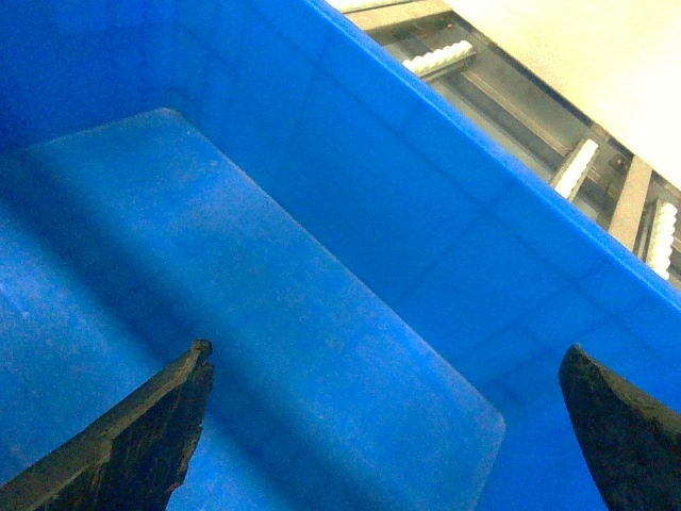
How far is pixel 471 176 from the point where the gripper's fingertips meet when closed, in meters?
0.169

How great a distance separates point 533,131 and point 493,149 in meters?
0.651

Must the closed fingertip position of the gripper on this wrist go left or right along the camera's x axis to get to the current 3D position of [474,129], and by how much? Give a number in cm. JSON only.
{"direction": "right", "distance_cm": 6.0}

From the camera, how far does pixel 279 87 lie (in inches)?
11.46

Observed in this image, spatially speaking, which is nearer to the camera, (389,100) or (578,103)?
(389,100)

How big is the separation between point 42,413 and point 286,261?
17.9cm

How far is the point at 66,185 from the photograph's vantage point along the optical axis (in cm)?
30.3

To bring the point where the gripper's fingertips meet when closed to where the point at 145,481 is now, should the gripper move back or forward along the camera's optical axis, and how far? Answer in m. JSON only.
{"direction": "back", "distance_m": 0.027}

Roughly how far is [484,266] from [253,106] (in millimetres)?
202

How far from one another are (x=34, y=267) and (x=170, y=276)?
0.261ft

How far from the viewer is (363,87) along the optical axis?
25.3 centimetres

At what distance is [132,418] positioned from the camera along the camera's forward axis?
0.239 ft

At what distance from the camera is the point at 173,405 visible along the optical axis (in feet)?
0.265

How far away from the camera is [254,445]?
260 mm

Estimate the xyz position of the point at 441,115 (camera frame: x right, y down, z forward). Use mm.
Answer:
(51, -81, 234)

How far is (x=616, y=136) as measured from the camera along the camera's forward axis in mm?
766

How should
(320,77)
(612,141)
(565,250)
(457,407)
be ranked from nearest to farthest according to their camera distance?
(565,250), (320,77), (457,407), (612,141)

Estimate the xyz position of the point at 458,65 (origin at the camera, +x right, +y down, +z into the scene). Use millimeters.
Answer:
(202, -361, 775)

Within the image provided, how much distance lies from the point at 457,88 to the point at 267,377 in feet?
2.403

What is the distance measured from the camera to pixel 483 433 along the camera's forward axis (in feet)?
1.032

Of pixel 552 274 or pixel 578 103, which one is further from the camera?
pixel 578 103

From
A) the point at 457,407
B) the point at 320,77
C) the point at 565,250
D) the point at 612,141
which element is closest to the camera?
the point at 565,250

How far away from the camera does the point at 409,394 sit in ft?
1.024

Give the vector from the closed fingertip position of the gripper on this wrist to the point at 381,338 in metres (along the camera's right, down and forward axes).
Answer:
(0.017, 0.035, 0.227)

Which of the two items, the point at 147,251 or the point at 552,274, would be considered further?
the point at 147,251

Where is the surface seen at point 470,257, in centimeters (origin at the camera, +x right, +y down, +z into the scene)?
(7.8, -0.4, 26.9)

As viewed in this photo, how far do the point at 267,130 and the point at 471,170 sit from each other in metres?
0.160
